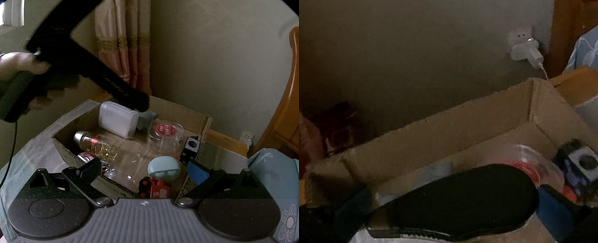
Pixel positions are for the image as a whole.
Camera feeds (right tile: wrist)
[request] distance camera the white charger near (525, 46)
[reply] Approx. 85.9cm.
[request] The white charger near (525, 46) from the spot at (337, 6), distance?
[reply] Approx. 53.8cm.
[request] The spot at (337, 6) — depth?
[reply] Approx. 62.2cm.
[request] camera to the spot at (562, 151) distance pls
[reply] Approx. 24.8cm.
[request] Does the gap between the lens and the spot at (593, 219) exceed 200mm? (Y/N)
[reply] N.
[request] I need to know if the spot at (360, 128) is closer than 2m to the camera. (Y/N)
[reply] Y.
